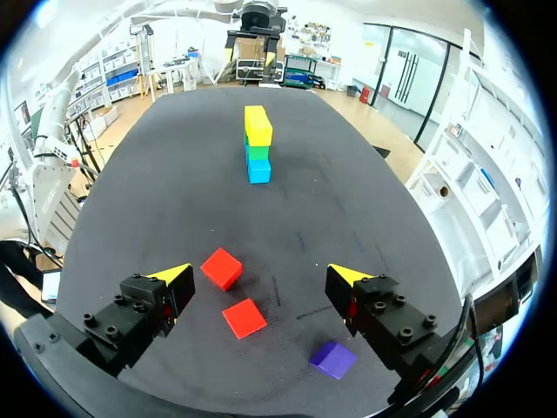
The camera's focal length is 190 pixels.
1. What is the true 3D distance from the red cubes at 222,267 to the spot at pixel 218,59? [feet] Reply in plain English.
Straight-line distance, the red cubes at 222,267 to the spot at pixel 218,59: 14.4 ft.
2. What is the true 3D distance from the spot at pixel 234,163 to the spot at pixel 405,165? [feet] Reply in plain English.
Straight-line distance, the spot at pixel 234,163 to the spot at pixel 405,165: 8.4 ft.
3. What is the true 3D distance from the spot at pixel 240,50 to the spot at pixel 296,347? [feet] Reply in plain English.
Straight-line distance, the spot at pixel 240,50 to the spot at pixel 296,347: 14.1 ft.
